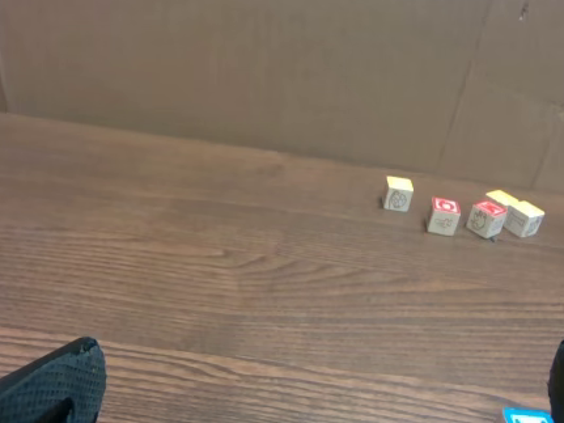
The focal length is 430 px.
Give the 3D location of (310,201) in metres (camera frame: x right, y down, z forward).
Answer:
(0.035, -0.012, 0.504)

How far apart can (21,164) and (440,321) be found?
0.485 m

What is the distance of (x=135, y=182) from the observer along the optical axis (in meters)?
0.503

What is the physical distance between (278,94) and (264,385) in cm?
40.6

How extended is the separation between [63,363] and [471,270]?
40.2cm

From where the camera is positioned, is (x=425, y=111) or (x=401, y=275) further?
(x=425, y=111)

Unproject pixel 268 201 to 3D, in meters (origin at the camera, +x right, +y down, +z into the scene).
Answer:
(-0.014, -0.012, 0.495)

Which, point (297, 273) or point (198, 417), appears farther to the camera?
point (297, 273)

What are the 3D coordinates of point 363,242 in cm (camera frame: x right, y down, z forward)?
(8.5, 3.3, 43.6)

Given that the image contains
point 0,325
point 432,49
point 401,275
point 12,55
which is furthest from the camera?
point 12,55

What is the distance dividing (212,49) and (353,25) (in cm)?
18.5

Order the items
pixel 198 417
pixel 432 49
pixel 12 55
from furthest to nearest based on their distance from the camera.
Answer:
pixel 12 55 → pixel 432 49 → pixel 198 417

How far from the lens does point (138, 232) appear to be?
0.419 meters

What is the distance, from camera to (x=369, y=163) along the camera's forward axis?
611 mm

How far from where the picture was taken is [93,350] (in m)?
0.093

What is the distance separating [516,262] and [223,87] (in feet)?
1.398

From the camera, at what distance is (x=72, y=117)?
0.641 m

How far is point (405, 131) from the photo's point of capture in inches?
22.87

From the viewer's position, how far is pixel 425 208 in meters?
0.512

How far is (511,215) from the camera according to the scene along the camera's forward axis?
1.560 feet

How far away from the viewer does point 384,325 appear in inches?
13.27

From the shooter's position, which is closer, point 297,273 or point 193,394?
point 193,394

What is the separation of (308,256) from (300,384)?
0.144 meters
